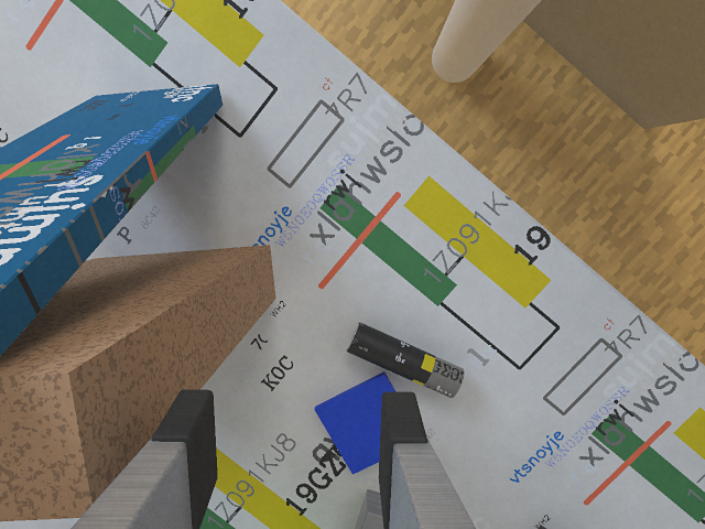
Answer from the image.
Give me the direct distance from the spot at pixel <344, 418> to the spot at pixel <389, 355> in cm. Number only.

5

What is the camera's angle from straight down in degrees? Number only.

10

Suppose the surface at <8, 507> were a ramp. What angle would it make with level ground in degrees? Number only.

0

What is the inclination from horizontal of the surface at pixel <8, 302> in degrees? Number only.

90

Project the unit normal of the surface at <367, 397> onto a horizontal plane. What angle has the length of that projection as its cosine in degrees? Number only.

90

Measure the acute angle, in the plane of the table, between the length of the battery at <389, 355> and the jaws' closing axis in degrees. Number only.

23

